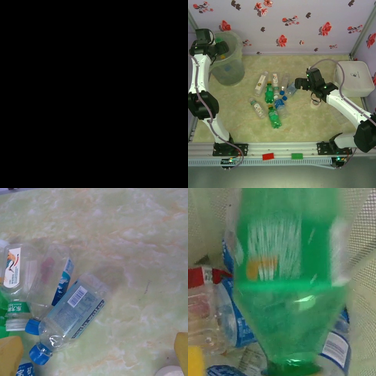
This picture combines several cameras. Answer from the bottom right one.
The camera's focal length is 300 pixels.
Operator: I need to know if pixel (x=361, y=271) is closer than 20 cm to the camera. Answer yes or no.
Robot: no
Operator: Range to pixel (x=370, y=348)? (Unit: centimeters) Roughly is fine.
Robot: 28 cm
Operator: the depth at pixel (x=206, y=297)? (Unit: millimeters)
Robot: 279 mm
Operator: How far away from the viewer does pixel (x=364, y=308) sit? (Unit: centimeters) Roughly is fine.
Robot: 29 cm
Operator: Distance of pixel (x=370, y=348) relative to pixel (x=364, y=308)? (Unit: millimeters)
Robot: 39 mm
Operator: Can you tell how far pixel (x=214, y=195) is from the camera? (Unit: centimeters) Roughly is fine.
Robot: 26 cm
